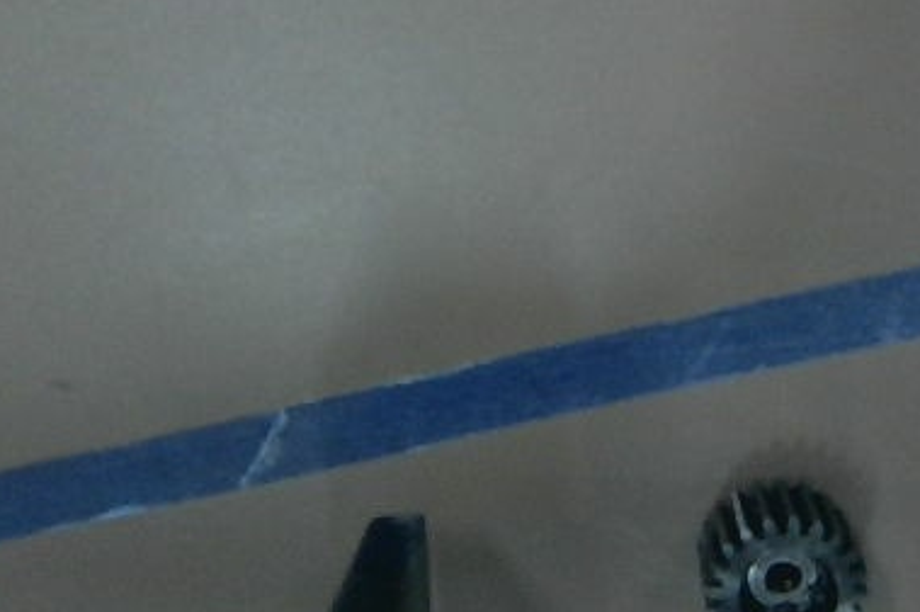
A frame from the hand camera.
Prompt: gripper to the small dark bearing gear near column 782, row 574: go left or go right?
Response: Right

